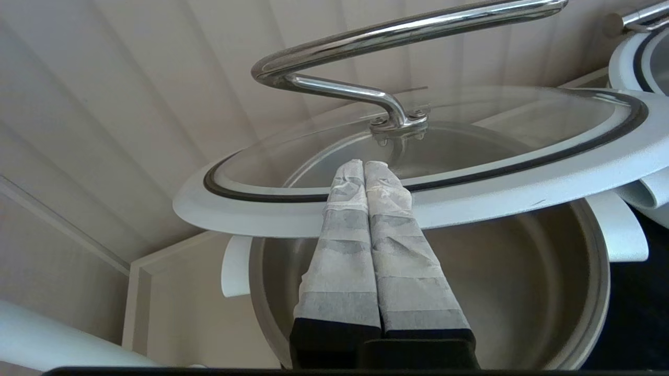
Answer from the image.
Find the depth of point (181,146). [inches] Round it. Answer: 18 inches
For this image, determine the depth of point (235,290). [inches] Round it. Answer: 15 inches
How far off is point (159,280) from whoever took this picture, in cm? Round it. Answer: 52 centimetres
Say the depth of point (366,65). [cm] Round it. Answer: 45 centimetres
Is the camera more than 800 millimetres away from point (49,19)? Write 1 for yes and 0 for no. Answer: 0
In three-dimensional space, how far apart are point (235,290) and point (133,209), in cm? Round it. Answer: 23 centimetres
